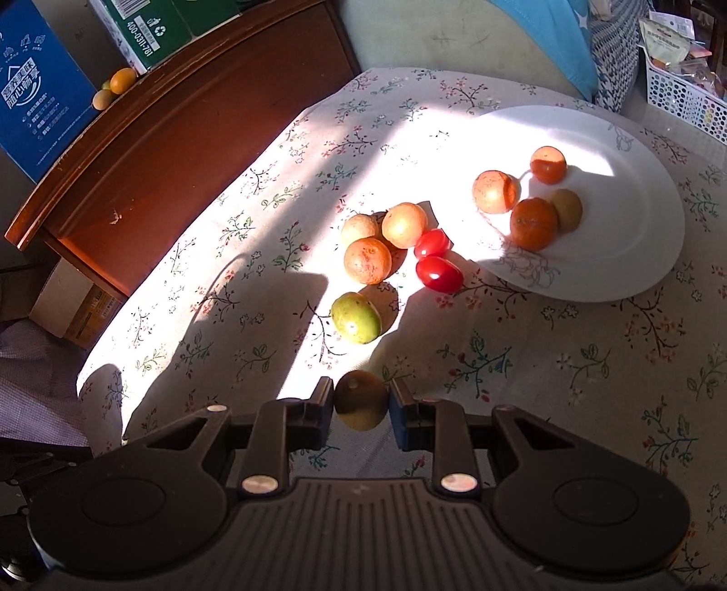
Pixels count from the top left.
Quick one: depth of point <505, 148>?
Roughly 0.243 m from the viewpoint.
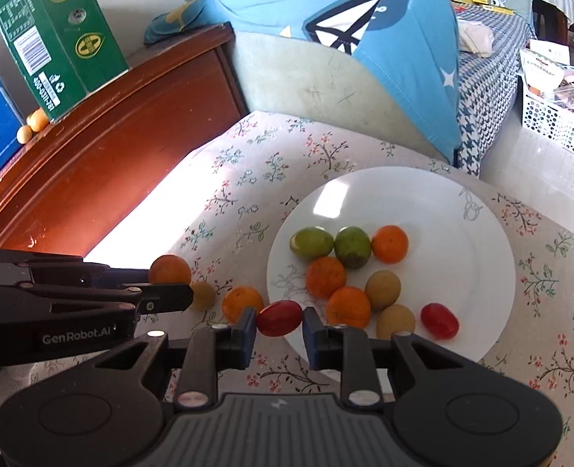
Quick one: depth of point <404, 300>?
Roughly 0.202 m from the viewpoint.
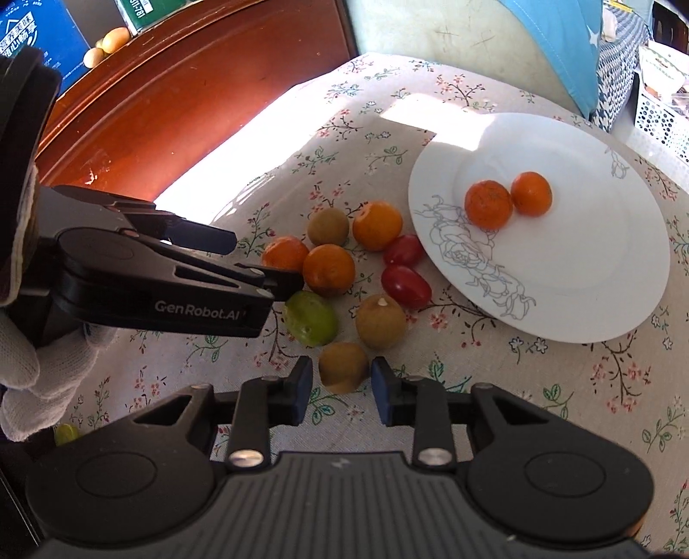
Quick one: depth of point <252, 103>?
Roughly 0.331 m from the viewpoint.
